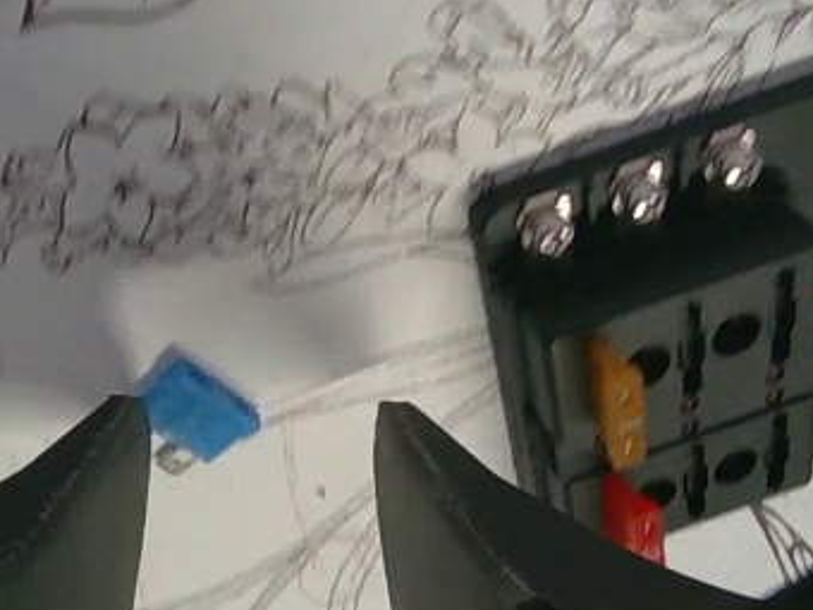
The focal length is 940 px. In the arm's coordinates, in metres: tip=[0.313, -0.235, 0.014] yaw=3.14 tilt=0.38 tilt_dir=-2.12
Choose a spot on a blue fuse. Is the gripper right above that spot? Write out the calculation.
Blue fuse: at (202, 415)
Going straight down, the gripper lands at: (222, 389)
Gap right in the picture ≈ -0.003 m
Gap up in the picture ≈ -0.005 m
Picture right, in the arm's axes = (cos(yaw), sin(yaw)) = (cos(3.14), sin(3.14)) = (-1.000, 0.002)
Picture up, in the arm's axes = (-sin(yaw), cos(yaw)) = (-0.002, -1.000)
Move = gap right × picture right + gap up × picture up = -0.003 × (-1.000, 0.002) + (-0.005) × (-0.002, -1.000) = (0.003, 0.005) m
Target = tip + move = (0.313, -0.235) + (0.003, 0.005) = (0.316, -0.230) m
Distance to move = √(0.003² + 0.005²) = 0.006 m
Lined up (within 0.02 m)? 0.006 < 0.02, so yes
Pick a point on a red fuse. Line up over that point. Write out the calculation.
Red fuse: at (632, 517)
Going straight down, the gripper lands at: (222, 389)
Gap right in the picture ≈ 0.061 m
Gap up in the picture ≈ -0.014 m
Picture right, in the arm's axes = (cos(yaw), sin(yaw)) = (cos(3.14), sin(3.14)) = (-1.000, 0.002)
Picture up, in the arm's axes = (-sin(yaw), cos(yaw)) = (-0.002, -1.000)
Move = gap right × picture right + gap up × picture up = 0.061 × (-1.000, 0.002) + (-0.014) × (-0.002, -1.000) = (-0.061, 0.014) m
Target = tip + move = (0.313, -0.235) + (-0.061, 0.014) = (0.252, -0.221) m
Distance to move = √((-0.061)² + 0.014²) = 0.063 m
Lined up to begin with (within 0.02 m)? 0.063 ≥ 0.02, so no
